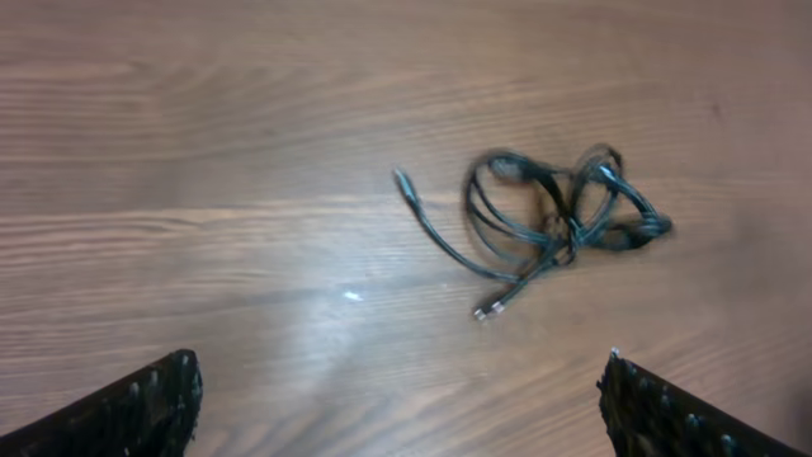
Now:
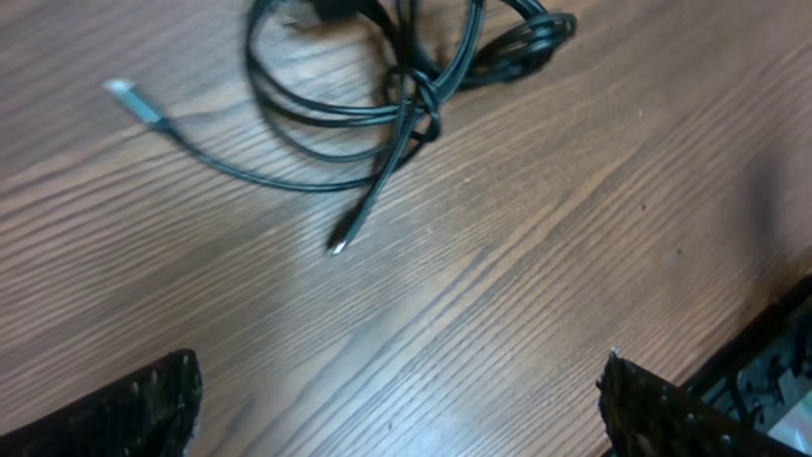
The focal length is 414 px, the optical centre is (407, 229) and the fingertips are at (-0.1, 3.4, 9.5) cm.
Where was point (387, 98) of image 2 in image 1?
[541, 230]
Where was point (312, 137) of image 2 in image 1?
[488, 238]
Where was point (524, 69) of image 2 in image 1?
[630, 243]
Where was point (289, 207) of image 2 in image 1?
[459, 274]
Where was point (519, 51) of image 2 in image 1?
[633, 227]
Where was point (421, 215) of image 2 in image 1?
[540, 316]
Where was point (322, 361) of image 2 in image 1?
[443, 392]
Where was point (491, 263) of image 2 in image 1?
[578, 372]
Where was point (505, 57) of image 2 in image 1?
[626, 229]
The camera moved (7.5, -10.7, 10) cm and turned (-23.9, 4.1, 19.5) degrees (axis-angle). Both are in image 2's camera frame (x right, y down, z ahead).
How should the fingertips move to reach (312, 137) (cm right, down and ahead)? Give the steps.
Match in image 1: (488, 238)
Lens distortion: small
Corrected for the turn = (488, 238) rotated by (23.9, -4.1, -19.5) degrees = (431, 35)
Shift in x = 431 - 312 = 119 px
Pixels from centre = 431 - 407 = 24 px
Depth = (focal length * move right - pixels from centre * move ahead) / shift = (414 * 7.5 - 24 * 10) / 119 = (3105 - 240) / 119 = 2865 / 119 = 24.1 cm
Right of the camera = (x - centre x) * depth / focal length = (312 - 407) * 24.1 / 414 = -5.5 cm
Down from the camera = (y - centre y) * depth / focal length = (137 - 229) * 24.1 / 414 = -5.4 cm
From the fingertips = (right, down, depth) - fingertips = (-5.5, -5.4, 24.1) - (-0.1, 3.4, 9.5) = (-5.4, -8.8, 14.6) cm
Is that point where the fingertips would close? no
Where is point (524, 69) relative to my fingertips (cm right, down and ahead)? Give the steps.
Match in image 1: (630, 243)
Lens distortion: small
Corrected for the turn = (630, 243) rotated by (23.9, -4.1, -19.5) degrees = (577, -12)
Shift in y = -12 - 69 = -81 px
Pixels from centre = -12 - 229 = -241 px
Depth = (focal length * move down - pixels from centre * move ahead) / shift = (414 * (-10.7) - (-241) * 10) / (-81) = (-4429.8 - (-2410)) / (-81) = -2019.8 / (-81) = 24.9 cm
Right of the camera = (x - centre x) * depth / focal length = (524 - 407) * 24.9 / 414 = 7.0 cm
Down from the camera = (y - centre y) * depth / focal length = (69 - 229) * 24.9 / 414 = -9.6 cm
From the fingertips = (right, down, depth) - fingertips = (7.0, -9.6, 24.9) - (-0.1, 3.4, 9.5) = (7.1, -13.0, 15.4) cm
Is that point where the fingertips would close? no
